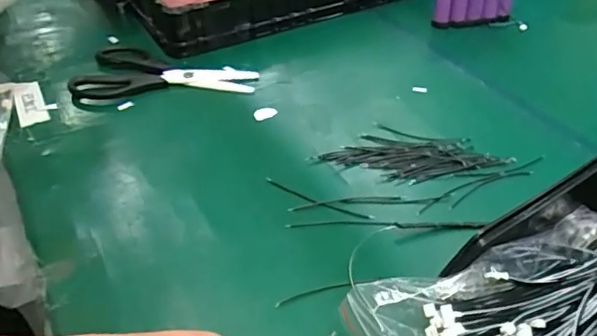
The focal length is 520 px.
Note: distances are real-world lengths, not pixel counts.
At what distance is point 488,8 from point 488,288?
487 millimetres

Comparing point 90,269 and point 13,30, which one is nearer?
point 90,269

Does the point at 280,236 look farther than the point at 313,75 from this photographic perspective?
No

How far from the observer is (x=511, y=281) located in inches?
12.15

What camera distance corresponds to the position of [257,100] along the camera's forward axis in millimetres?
556

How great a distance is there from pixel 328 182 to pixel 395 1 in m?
0.400

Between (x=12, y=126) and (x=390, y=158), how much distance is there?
1.222ft

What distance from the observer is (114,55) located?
0.617 meters

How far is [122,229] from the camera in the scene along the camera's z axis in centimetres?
41.3

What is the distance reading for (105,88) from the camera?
22.13 inches

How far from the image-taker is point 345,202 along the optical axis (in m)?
0.433

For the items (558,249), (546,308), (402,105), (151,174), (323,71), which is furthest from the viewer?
(323,71)

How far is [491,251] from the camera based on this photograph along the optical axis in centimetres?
31.2

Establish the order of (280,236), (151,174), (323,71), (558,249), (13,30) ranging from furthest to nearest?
(13,30), (323,71), (151,174), (280,236), (558,249)

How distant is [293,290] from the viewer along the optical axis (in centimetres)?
36.9

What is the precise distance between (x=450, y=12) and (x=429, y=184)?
32.1cm

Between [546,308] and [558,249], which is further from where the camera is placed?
[558,249]

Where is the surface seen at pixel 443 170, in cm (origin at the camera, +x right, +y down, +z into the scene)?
(13.0, 0.2, 46.2)

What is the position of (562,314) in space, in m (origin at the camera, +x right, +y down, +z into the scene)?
(0.154, 0.086, 0.300)

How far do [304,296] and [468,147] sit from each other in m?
0.230

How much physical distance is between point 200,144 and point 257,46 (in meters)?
0.200

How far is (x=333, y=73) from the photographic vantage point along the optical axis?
2.008ft

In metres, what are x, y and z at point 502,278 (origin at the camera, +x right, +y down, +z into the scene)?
(0.120, 0.065, 0.302)
